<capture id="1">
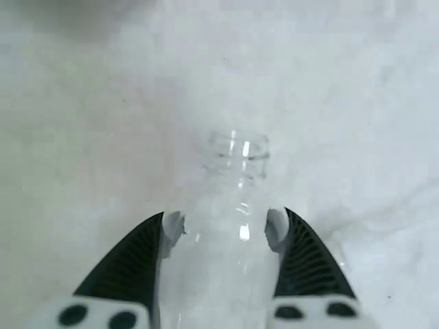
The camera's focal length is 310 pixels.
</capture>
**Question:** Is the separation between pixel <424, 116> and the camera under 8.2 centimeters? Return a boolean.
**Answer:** False

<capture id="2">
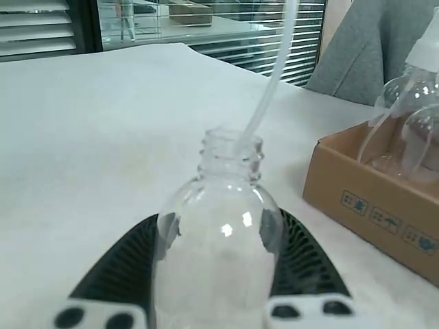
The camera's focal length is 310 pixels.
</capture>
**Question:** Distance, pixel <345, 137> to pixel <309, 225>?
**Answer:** ~7.9 centimeters

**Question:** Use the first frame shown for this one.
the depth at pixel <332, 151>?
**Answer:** ~16.2 centimeters

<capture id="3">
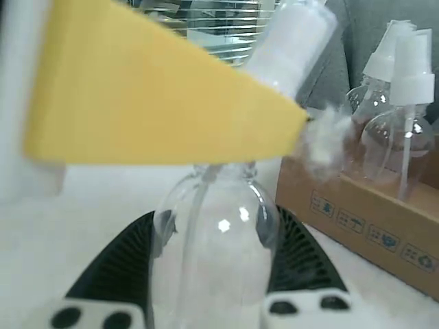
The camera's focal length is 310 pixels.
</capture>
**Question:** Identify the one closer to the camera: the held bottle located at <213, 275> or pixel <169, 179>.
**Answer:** The held bottle located at <213, 275>

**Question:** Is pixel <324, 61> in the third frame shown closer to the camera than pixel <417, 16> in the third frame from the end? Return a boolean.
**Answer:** False

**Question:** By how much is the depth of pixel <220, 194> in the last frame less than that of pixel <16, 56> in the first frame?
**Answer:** 4.9 centimeters

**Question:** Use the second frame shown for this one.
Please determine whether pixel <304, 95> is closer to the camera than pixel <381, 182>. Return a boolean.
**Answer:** False

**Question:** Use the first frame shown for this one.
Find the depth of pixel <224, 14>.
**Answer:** ~15.1 centimeters

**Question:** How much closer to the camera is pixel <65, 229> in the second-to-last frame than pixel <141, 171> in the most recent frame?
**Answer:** 9.6 centimeters

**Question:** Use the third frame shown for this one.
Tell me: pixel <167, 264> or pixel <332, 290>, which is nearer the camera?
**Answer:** Pixel <332, 290>

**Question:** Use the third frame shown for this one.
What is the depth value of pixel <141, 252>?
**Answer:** ~10.0 centimeters

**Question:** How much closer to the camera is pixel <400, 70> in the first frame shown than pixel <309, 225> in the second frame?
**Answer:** 7.6 centimeters

